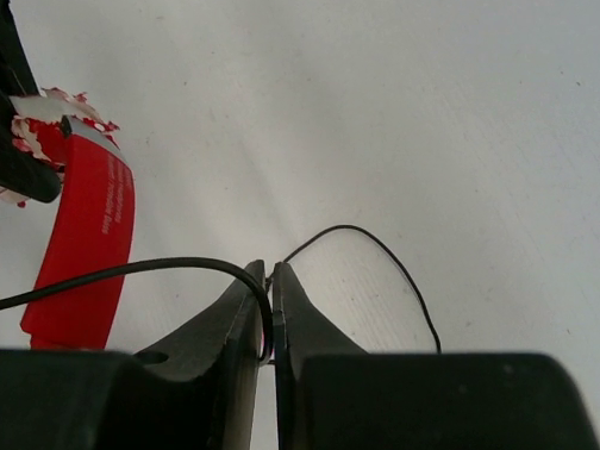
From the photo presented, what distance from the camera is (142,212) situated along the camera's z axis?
0.347m

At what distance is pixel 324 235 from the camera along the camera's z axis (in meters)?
0.342

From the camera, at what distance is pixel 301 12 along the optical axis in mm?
388

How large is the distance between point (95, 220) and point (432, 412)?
122 millimetres

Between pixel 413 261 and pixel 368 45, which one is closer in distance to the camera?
pixel 413 261

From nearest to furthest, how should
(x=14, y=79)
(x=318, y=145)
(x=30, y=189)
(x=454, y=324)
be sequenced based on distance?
(x=14, y=79) < (x=30, y=189) < (x=454, y=324) < (x=318, y=145)

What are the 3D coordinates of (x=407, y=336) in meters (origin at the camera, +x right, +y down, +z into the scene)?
(0.074, 0.077, 0.325)

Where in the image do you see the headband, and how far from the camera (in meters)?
(87, 244), 0.129 meters

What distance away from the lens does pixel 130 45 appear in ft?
1.253

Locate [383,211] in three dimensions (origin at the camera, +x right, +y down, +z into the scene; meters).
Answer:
(0.062, -0.010, 0.346)

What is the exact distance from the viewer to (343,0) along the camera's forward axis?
0.391 meters

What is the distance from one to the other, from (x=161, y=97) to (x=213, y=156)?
68 millimetres

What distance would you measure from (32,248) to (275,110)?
0.212 metres

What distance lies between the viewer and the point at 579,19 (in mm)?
384

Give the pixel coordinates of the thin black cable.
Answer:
(147,266)

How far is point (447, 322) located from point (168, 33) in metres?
0.316

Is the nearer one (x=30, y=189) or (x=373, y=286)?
(x=30, y=189)

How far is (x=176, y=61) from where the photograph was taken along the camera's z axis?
0.378 metres

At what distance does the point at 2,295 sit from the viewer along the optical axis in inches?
13.08
